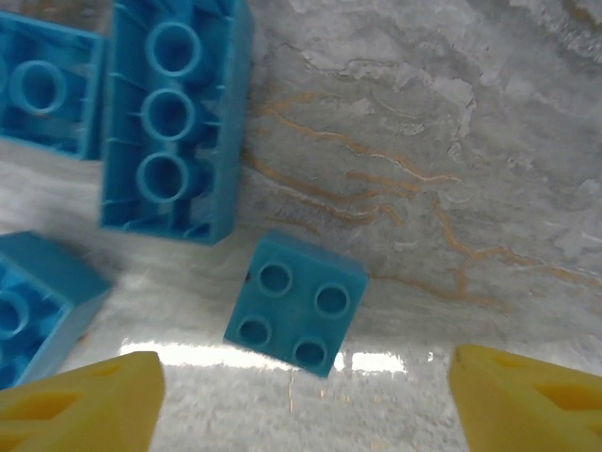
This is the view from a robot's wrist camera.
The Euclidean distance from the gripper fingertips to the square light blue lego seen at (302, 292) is 19 mm.
